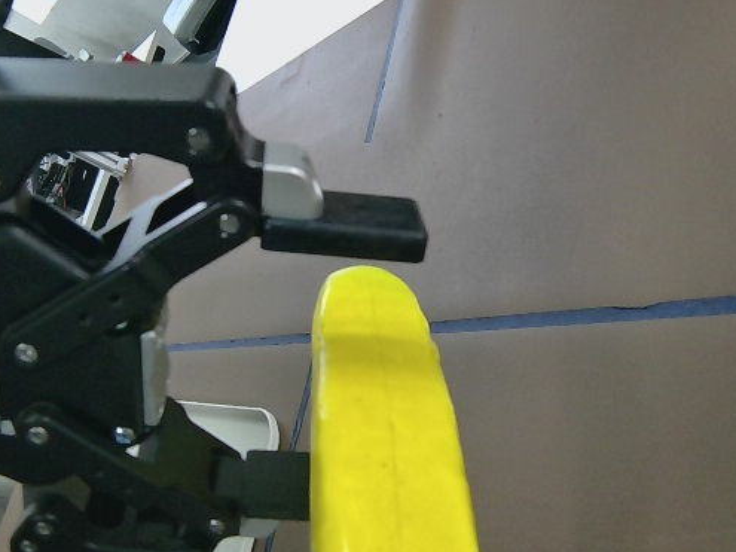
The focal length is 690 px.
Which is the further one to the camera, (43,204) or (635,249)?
(635,249)

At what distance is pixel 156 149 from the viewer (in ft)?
0.496

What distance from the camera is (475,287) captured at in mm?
498

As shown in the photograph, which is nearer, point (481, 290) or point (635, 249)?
point (635, 249)

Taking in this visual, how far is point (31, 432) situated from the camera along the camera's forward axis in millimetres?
175

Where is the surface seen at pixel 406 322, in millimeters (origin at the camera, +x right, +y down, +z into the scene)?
(10, 12, 185)

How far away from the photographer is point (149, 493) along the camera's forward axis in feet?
0.622

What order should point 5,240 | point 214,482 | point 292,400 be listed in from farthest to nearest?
point 292,400 > point 214,482 > point 5,240

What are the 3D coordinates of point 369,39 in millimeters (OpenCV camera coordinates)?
(1, -262, 769)

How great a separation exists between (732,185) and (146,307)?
0.336m

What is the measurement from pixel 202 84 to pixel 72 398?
89 mm

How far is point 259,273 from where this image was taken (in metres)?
0.756

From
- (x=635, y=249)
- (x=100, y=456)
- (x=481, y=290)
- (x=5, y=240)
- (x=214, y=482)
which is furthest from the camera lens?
(x=481, y=290)

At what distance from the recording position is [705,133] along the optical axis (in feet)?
1.340

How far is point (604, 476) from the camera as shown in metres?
0.371

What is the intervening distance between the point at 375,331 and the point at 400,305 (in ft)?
0.045

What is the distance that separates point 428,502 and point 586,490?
0.268m

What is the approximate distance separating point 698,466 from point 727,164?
16.6cm

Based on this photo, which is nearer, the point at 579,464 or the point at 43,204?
the point at 43,204

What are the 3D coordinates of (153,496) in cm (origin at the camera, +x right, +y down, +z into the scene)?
(-6.1, 6.2, 19.1)

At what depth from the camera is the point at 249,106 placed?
0.967m

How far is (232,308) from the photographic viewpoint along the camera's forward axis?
77.3 cm

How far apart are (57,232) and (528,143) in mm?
408
